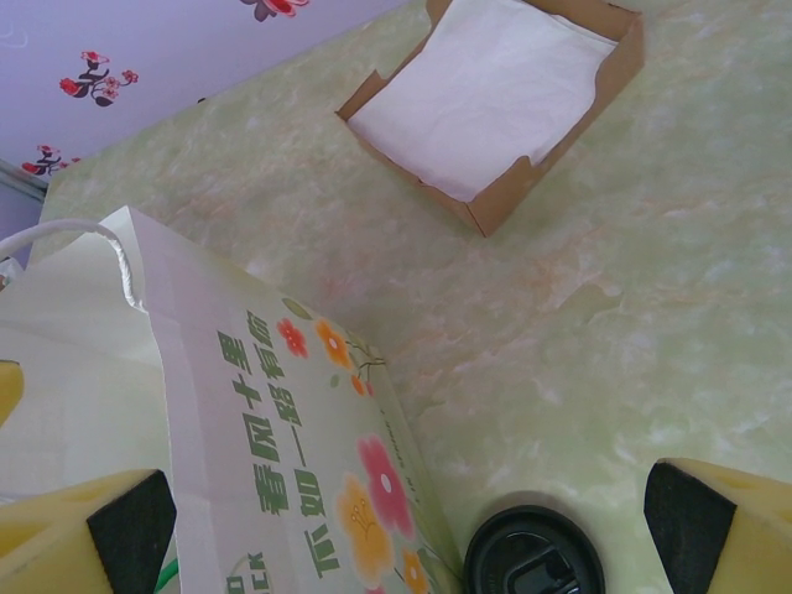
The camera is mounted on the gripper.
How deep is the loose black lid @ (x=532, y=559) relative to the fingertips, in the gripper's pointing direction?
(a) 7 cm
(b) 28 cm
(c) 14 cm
(c)

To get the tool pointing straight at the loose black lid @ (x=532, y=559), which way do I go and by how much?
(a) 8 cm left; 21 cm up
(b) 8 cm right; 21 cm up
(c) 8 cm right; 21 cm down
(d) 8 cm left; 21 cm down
(c)

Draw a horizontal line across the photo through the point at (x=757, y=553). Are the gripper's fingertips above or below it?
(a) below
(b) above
(b)

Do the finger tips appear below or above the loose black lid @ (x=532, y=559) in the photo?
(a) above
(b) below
(a)

